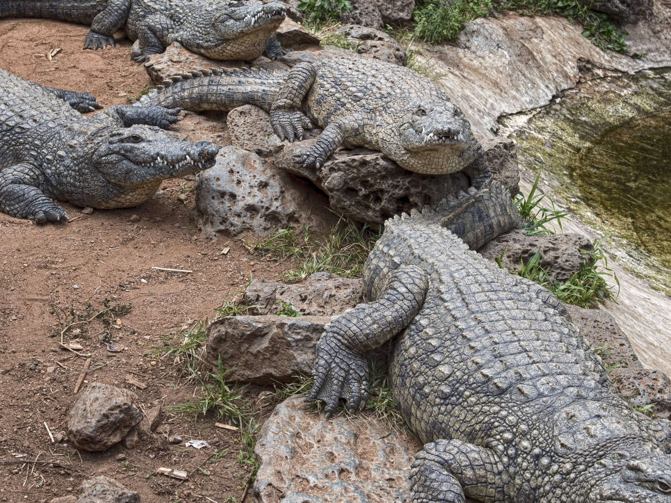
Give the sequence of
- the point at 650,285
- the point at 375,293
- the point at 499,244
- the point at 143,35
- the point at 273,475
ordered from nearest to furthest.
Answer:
the point at 273,475 → the point at 375,293 → the point at 499,244 → the point at 650,285 → the point at 143,35

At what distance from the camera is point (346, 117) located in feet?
18.0

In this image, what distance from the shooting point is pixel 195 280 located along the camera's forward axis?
4.91 metres

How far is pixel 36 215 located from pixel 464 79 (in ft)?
14.5

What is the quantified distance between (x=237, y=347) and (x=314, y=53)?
338 centimetres

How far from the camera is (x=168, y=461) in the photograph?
3816 millimetres

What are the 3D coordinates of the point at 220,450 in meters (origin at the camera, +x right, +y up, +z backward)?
(-0.47, -0.81, -3.90)

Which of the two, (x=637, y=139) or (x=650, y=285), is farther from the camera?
(x=637, y=139)

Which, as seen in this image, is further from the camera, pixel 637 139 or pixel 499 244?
pixel 637 139

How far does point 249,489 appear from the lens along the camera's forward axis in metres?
3.70

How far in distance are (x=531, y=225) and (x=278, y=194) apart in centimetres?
147

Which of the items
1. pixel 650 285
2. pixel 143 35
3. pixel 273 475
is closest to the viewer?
pixel 273 475

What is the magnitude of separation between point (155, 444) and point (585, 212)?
423 centimetres

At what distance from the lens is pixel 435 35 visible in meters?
8.58

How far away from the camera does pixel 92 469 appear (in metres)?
3.69

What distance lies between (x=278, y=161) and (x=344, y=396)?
1.92 meters

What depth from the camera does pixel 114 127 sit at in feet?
17.9

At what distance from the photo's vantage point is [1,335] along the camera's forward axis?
4291mm

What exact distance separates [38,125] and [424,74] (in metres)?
3.18

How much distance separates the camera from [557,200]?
7.12 metres

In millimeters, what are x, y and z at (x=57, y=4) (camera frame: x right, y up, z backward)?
(-2327, 2075, -7756)

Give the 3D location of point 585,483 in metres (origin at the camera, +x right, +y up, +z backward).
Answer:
(0.83, -0.77, -3.29)

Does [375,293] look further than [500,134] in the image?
No
